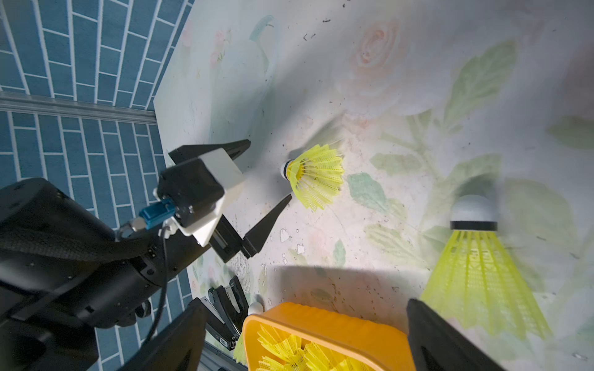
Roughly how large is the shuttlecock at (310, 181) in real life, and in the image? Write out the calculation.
True size ≈ 7.2 cm
Opposite edges: (293, 192), (341, 163)
Size in the image = √((341 - 293)² + (192 - 163)²) = 56 px
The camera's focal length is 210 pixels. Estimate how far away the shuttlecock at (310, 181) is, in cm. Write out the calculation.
Depth = focal length × true size / size in the image = 210 × 7.2 / 56 = 27.0 cm
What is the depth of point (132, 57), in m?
0.518
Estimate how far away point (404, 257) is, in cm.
20.1
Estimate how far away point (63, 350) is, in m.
0.146
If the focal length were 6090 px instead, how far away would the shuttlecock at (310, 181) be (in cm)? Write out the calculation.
Depth = focal length × true size / size in the image = 6090 × 7.2 / 56 = 783.0 cm
